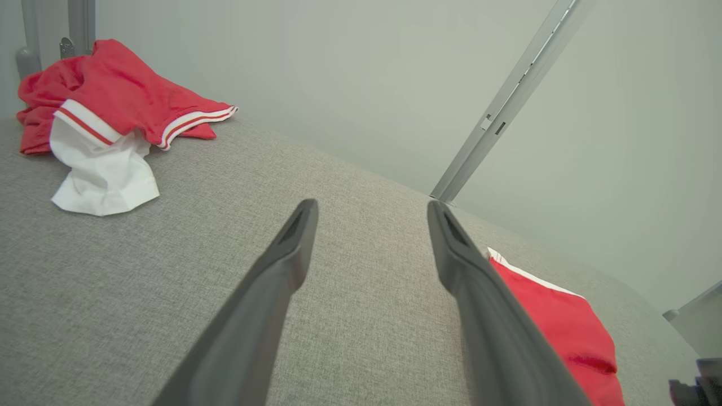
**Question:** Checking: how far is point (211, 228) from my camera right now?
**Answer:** Close to 23.2 cm.

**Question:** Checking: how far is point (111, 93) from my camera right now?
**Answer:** Close to 22.6 cm.

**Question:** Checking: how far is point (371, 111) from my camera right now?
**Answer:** Close to 69.9 cm.

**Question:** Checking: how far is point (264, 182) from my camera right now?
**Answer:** Close to 30.9 cm.

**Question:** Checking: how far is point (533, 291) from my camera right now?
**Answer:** Close to 27.5 cm.

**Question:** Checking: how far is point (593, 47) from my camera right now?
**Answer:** Close to 59.0 cm.

